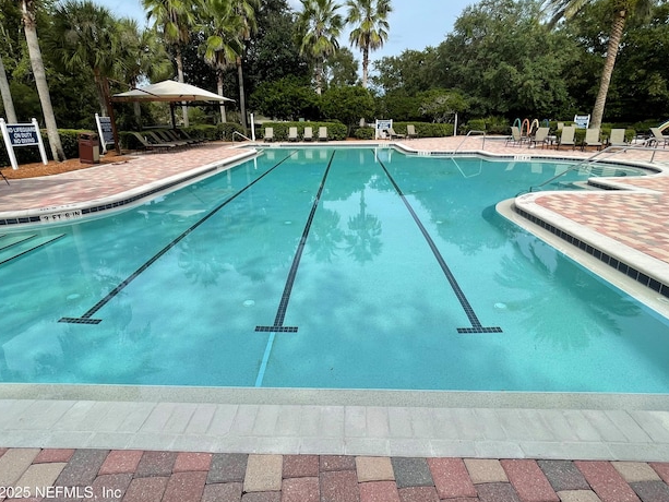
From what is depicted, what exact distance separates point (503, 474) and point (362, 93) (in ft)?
83.5

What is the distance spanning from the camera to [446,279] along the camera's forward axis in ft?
15.1

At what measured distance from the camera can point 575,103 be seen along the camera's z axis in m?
27.2

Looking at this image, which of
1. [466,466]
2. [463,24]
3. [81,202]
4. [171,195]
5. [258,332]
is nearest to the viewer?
[466,466]

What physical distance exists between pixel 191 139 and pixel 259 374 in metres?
19.4

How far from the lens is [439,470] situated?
1.75 metres

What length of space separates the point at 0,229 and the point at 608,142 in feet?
65.2

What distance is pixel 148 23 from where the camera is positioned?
2085cm

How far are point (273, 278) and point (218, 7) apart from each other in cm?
2232

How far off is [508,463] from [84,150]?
14.3 m

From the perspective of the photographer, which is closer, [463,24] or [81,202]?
[81,202]

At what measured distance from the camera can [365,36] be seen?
24.8m

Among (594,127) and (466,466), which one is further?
(594,127)

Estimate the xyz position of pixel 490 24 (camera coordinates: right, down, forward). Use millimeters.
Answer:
(11427, -16584, 28477)

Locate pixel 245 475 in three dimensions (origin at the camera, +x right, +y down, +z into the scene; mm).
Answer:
(-405, 1015, 1742)

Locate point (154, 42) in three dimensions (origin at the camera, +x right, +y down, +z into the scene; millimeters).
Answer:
(-8893, -10310, 19195)

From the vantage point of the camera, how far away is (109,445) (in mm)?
1898

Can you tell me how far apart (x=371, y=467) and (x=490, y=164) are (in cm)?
1395

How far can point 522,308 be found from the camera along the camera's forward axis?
12.8 feet

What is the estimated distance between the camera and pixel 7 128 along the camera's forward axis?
411 inches

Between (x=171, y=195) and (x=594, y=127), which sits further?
(x=594, y=127)

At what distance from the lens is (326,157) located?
16.4 metres

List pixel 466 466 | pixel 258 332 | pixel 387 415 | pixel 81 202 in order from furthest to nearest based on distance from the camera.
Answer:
1. pixel 81 202
2. pixel 258 332
3. pixel 387 415
4. pixel 466 466
